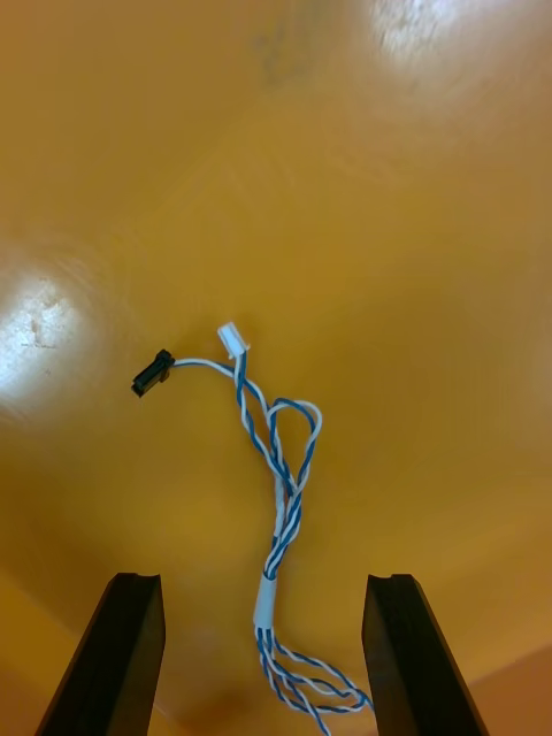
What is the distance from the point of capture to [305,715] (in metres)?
0.170

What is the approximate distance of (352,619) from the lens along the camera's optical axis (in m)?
0.154

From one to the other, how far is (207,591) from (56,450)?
0.221 ft

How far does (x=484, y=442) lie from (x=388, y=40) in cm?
10.7

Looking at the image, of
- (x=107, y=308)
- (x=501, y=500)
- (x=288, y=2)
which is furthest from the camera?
(x=501, y=500)

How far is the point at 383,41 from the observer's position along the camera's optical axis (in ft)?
0.325

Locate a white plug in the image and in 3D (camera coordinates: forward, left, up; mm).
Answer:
(232, 338), at (115, 8, 7)

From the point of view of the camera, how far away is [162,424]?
0.425 ft

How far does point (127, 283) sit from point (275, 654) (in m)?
0.135

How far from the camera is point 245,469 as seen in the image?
0.135 m

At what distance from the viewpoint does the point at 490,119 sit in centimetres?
10.5

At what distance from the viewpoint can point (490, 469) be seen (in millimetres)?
136

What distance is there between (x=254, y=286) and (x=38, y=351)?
6.1cm

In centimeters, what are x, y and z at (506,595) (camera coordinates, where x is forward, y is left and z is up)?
(15.2, -8.1, -7.7)

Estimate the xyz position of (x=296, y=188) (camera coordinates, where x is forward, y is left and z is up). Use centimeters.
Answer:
(10.9, -0.7, 4.3)

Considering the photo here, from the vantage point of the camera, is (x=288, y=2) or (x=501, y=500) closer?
(x=288, y=2)

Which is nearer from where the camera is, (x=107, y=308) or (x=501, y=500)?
(x=107, y=308)

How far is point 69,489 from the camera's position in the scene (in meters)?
0.136

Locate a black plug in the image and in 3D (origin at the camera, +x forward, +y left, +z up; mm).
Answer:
[152,373], at (113, 28, -1)
